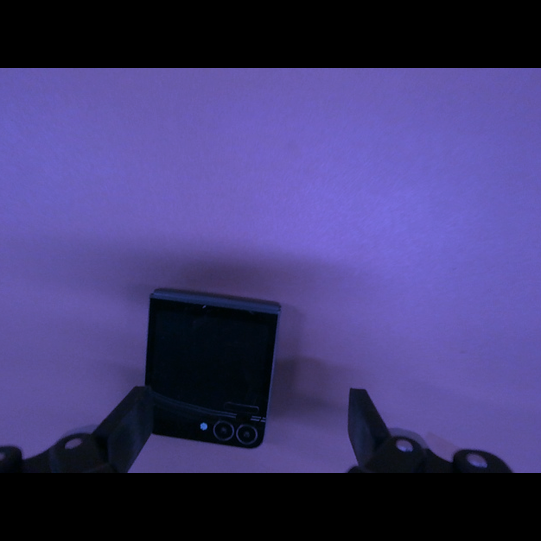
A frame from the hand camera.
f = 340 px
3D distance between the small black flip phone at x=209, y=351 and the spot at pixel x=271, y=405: 54 mm
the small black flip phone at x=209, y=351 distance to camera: 179 mm
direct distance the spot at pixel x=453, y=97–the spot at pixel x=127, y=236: 198 mm
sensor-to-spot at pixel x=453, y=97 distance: 179 mm
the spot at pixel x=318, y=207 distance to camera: 188 mm
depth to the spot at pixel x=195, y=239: 195 mm
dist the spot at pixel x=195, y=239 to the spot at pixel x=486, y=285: 168 mm
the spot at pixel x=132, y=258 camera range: 198 mm
